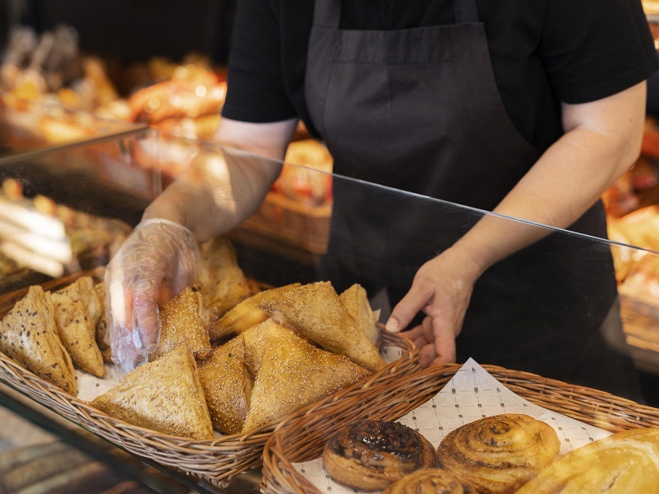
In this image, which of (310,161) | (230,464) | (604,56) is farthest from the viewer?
(310,161)

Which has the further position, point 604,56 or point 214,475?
point 604,56

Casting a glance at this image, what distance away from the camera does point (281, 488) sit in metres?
0.63

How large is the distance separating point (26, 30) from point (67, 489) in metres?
3.36

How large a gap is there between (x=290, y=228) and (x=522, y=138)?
0.51 m

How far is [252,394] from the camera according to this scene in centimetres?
78

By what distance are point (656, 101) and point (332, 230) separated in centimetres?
166

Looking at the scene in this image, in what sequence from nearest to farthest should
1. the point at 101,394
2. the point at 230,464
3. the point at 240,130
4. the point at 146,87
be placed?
the point at 230,464 → the point at 101,394 → the point at 240,130 → the point at 146,87

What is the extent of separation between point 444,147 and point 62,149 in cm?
76

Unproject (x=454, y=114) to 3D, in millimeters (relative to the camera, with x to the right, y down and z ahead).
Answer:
(230, -243, 1260)

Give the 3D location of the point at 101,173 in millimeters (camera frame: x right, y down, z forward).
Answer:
(-413, -135, 1231)

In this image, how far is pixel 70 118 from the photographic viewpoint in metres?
1.64

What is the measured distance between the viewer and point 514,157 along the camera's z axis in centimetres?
132

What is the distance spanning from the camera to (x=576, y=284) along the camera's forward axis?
860mm

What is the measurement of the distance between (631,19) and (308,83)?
23.1 inches

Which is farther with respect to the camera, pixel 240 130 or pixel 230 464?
pixel 240 130

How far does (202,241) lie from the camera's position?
3.46ft

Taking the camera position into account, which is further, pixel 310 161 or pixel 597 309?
pixel 310 161

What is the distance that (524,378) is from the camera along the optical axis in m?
0.82

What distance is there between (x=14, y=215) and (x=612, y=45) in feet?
3.37

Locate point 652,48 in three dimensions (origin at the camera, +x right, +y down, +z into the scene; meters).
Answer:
(0.57, -0.35, 1.20)

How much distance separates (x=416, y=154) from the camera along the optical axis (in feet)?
4.36

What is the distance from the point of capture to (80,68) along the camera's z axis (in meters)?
3.33
